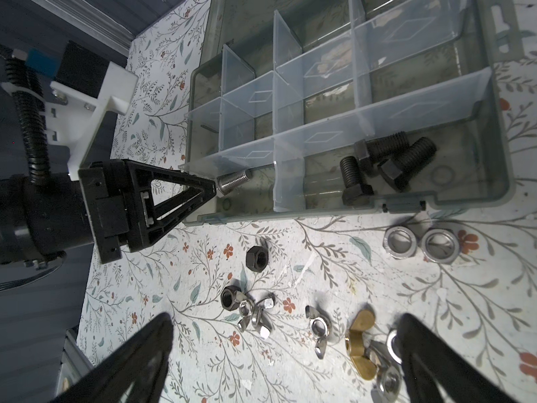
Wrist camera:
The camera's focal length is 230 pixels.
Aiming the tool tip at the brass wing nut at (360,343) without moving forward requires 62 mm right and 93 mm down.
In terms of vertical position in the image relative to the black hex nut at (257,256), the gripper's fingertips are further down.
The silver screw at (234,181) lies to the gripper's left.
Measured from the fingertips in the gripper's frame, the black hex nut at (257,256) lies 28 mm left, 75 mm down and 127 mm forward.
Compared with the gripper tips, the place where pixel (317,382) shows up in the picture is lower.
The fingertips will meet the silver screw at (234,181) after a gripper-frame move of 60 mm left, 25 mm down and 199 mm forward.
